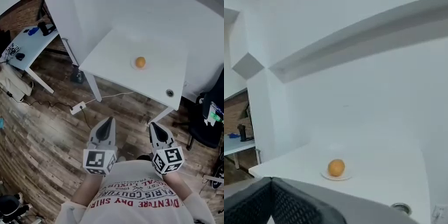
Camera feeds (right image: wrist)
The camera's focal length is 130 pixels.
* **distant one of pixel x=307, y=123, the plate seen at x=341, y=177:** Pixel x=307, y=123
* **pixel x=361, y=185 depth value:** 52 centimetres
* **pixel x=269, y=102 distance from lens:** 106 centimetres
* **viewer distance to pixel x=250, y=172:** 60 centimetres
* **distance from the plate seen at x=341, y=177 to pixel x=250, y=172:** 50 centimetres
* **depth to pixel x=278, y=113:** 112 centimetres
